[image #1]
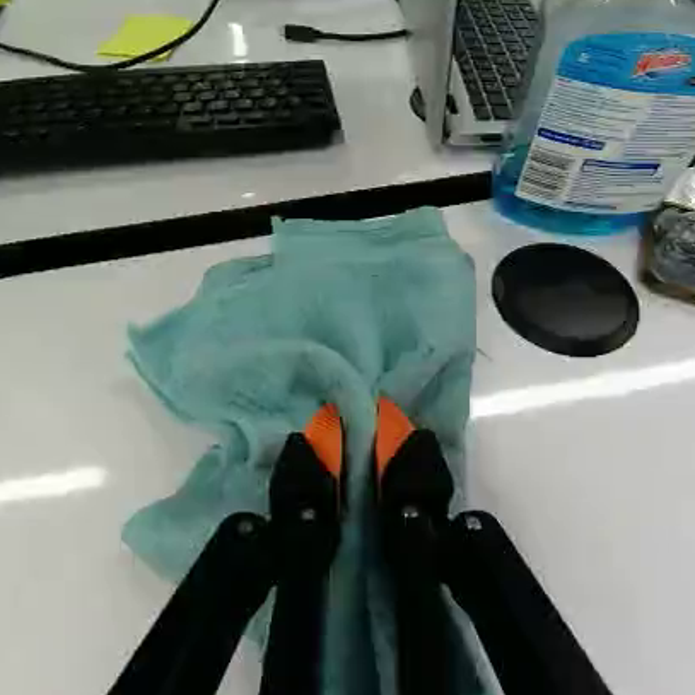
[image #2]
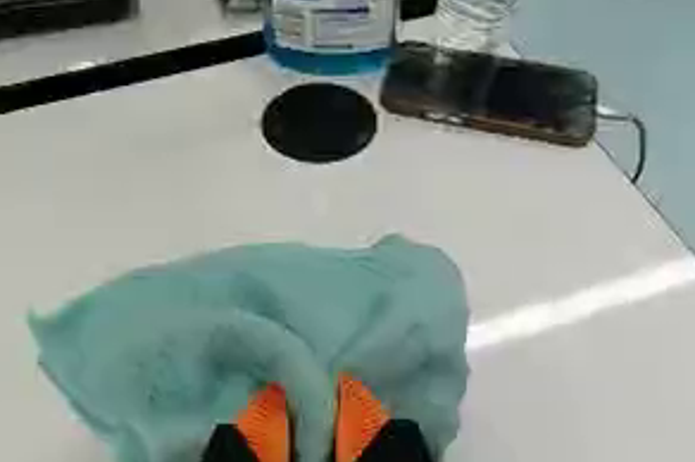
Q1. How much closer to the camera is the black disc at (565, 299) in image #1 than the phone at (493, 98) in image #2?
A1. 18.5 centimeters.

